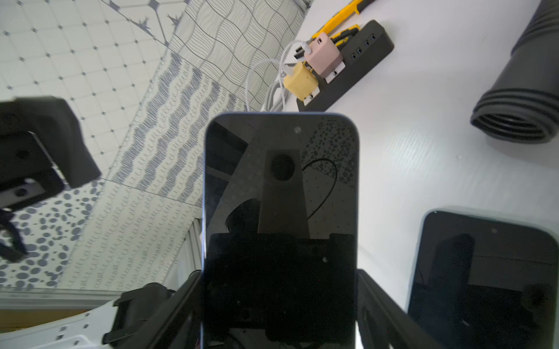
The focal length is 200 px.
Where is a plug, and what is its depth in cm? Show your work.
Location: (325, 58)
Edges: (311, 42), (335, 68)
Size in the image = sqrt((335 - 311)^2 + (68 - 42)^2) = 35 px
True size ≈ 5.2 cm
Depth = focal length * true size / size in the image = 200 * 5.2 / 35 = 29.7 cm
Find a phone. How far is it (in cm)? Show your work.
Location: (280, 263)
Edges: (203, 230), (356, 232)
Size in the image = sqrt((356 - 203)^2 + (232 - 230)^2) = 153 px
True size ≈ 7.0 cm
Depth = focal length * true size / size in the image = 200 * 7.0 / 153 = 9.2 cm
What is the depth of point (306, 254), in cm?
8.8
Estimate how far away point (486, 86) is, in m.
0.185
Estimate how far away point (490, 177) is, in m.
0.162
